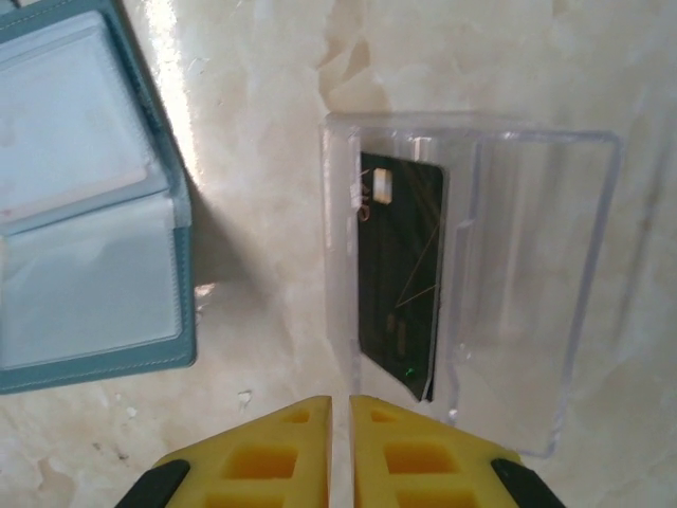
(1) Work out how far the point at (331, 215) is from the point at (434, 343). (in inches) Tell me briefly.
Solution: distance from the point at (331, 215) to the point at (434, 343) is roughly 2.8 in
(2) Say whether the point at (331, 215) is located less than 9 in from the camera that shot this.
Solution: yes
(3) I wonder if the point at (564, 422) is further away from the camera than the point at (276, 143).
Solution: yes
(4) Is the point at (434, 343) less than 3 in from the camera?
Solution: no
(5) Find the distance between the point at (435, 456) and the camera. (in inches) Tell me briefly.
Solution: Looking through the camera, the point at (435, 456) is about 2.8 in away.
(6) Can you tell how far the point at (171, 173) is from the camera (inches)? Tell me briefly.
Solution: The estimated depth of the point at (171, 173) from the camera is 7.0 in.
